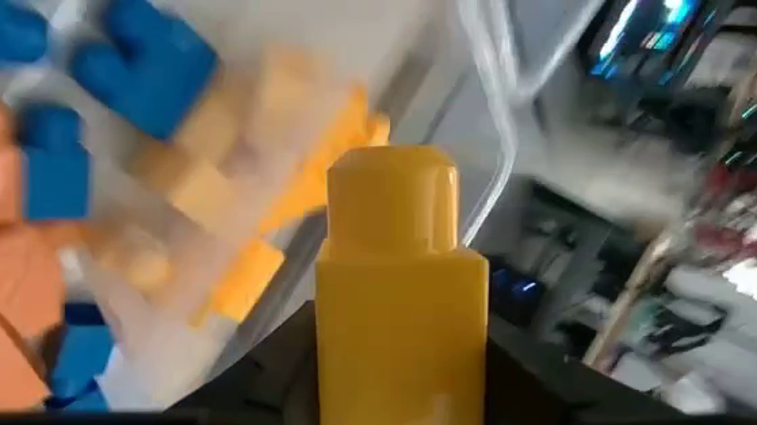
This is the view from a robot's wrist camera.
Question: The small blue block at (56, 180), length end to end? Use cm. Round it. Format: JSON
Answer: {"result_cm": 6}

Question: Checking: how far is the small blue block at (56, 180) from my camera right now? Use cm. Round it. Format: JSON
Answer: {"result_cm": 23}

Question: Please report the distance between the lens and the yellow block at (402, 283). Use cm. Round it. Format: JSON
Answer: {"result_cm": 8}

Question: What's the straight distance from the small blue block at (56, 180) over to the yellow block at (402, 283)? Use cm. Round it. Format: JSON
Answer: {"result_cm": 22}

